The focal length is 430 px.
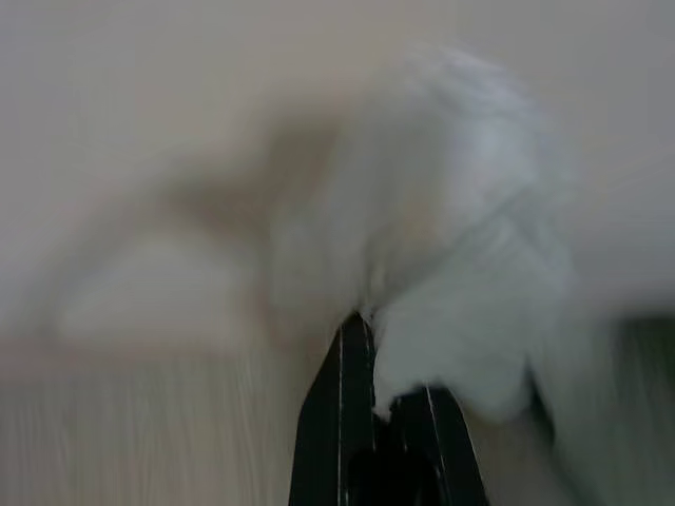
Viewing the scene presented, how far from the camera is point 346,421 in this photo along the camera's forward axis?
70mm

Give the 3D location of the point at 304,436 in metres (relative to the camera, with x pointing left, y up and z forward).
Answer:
(0.006, -0.029, 0.068)

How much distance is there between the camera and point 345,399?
7.2cm

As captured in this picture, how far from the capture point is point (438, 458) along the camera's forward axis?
0.066 meters

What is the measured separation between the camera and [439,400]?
0.244 feet

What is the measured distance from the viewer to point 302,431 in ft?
0.226

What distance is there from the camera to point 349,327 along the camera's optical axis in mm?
82

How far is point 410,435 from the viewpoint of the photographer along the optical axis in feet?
0.231

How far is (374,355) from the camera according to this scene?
0.265ft

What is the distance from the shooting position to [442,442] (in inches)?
2.63
